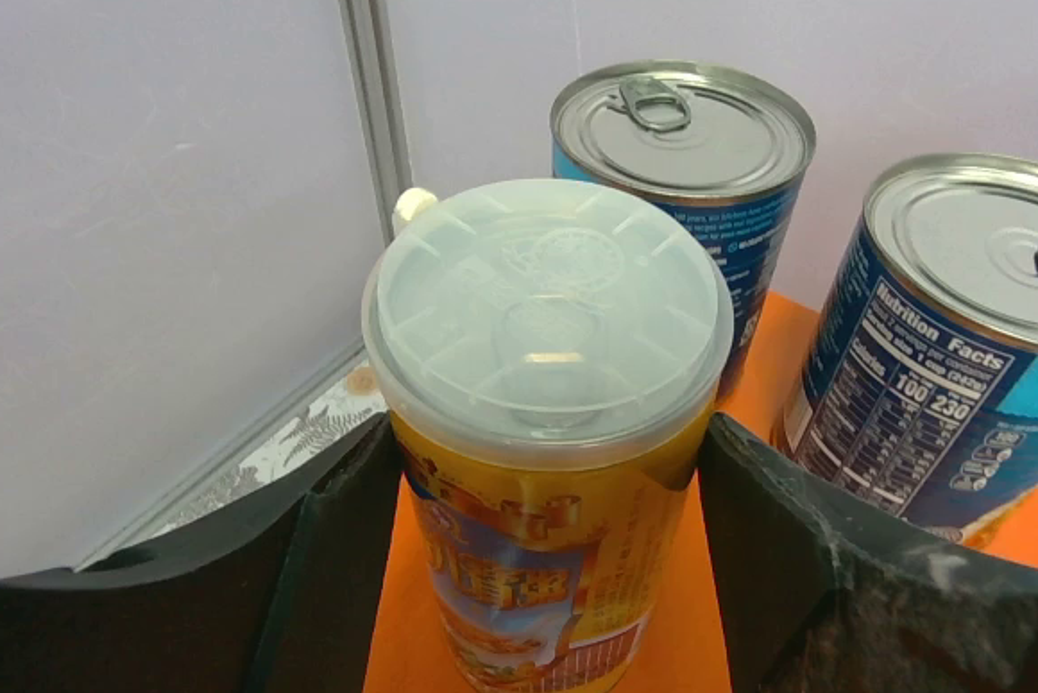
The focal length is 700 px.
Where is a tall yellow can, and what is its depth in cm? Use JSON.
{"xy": [550, 321], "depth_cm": 11.5}
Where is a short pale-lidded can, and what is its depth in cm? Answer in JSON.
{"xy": [700, 138], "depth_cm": 21.8}
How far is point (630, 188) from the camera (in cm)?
19.6
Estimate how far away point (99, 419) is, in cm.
58.7
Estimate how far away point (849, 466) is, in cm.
21.6
